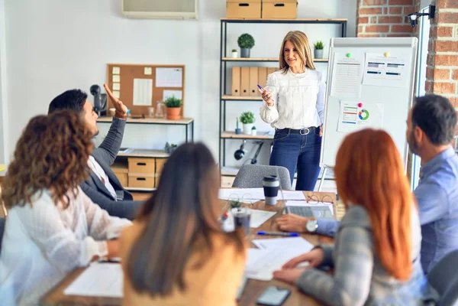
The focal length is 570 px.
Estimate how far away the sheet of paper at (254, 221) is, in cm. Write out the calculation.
Endpoints: (223, 221), (275, 214)
True span ≈ 22.7 cm
Span in the image = √((275 − 223)² + (221 − 214)²) = 52 px
Distance from the camera = focal length × true span / span in the image = 570 × 22.7 / 52 = 248.8 cm
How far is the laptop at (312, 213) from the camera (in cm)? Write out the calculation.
Endpoints: (284, 210), (332, 213)
True span ≈ 21.6 cm
Span in the image = √((332 − 284)² + (213 − 210)²) = 48 px
Distance from the camera = focal length × true span / span in the image = 570 × 21.6 / 48 = 256.5 cm
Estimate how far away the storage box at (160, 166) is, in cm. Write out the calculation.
Endpoints: (158, 158), (158, 173)
True span ≈ 15.7 cm
Span in the image = 173 − 158 = 15 px
Distance from the camera = focal length × true span / span in the image = 570 × 15.7 / 15 = 596.6 cm
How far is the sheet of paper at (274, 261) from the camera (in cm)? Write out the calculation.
Endpoints: (247, 251), (307, 251)
True span ≈ 20.4 cm
Span in the image = 307 − 247 = 60 px
Distance from the camera = focal length × true span / span in the image = 570 × 20.4 / 60 = 193.8 cm
